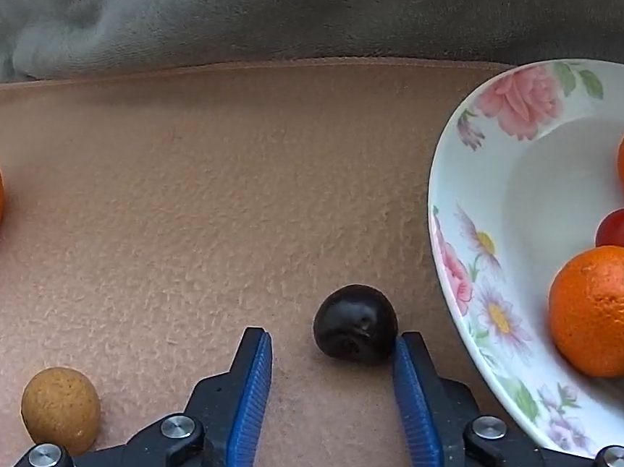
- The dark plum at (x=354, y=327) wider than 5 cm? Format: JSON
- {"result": false}
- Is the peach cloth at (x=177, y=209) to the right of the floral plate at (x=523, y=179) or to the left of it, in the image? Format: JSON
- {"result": "left"}
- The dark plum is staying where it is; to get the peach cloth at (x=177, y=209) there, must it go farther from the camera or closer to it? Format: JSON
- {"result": "closer"}
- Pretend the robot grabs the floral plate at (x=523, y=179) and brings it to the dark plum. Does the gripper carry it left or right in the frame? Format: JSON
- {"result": "left"}
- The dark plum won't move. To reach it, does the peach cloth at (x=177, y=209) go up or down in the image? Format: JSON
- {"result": "down"}
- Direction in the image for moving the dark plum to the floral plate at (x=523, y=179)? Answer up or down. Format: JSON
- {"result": "up"}
